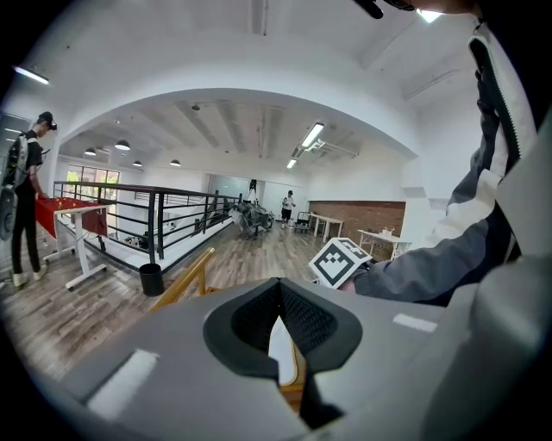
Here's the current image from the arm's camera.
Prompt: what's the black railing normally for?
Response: It keeps people from falling over the open edge.

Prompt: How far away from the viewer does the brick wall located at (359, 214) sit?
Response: 3.18 m

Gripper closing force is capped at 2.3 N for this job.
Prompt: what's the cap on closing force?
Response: The closing force is capped at 2.3 N.

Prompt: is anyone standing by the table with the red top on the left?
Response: Yes, a person in dark clothes and a cap is standing there.

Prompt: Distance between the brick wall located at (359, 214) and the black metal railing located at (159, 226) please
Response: 4.10 m

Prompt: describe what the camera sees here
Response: A fisheye view past a dark two-fingered gripper shows a bright white room with a wood-look floor, a black railing, a few tables, some people, and a sleeved arm next to a cube with a black-and-white marker.

